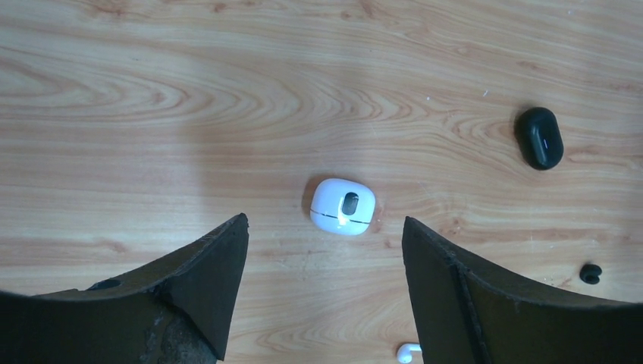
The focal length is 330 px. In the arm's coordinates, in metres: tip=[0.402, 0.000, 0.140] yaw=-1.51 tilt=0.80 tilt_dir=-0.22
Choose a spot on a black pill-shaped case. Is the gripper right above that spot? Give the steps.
Black pill-shaped case: at (539, 138)
Where the gripper would land: (280, 185)
Gap right in the image ≈ 0.249 m
Gap up in the image ≈ 0.044 m
Image right, in the arm's axes = (cos(yaw), sin(yaw)) = (cos(-1.51), sin(-1.51)) = (0.061, -0.998)
Image up, in the arm's axes = (-sin(yaw), cos(yaw)) = (0.998, 0.061)
Move = gap right · image right + gap up · image up = 0.249 · (0.061, -0.998) + 0.044 · (0.998, 0.061) = (0.059, -0.246) m
Target = tip + move = (0.402, 0.000) + (0.059, -0.246) = (0.461, -0.246) m
Distance to move = √(0.059² + (-0.246)²) = 0.253 m
Lined up (within 0.02 m)? 0.253 ≥ 0.02, so no
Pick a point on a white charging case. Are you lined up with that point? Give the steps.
White charging case: at (342, 206)
Where the gripper would land: (280, 185)
Gap right in the image ≈ 0.046 m
Gap up in the image ≈ -0.015 m
Image right, in the arm's axes = (cos(yaw), sin(yaw)) = (cos(-1.51), sin(-1.51)) = (0.061, -0.998)
Image up, in the arm's axes = (-sin(yaw), cos(yaw)) = (0.998, 0.061)
Move = gap right · image right + gap up · image up = 0.046 · (0.061, -0.998) + (-0.015) · (0.998, 0.061) = (-0.012, -0.047) m
Target = tip + move = (0.402, 0.000) + (-0.012, -0.047) = (0.390, -0.047) m
Distance to move = √((-0.012)² + (-0.047)²) = 0.049 m
Lined up (within 0.02 m)? 0.049 ≥ 0.02, so no
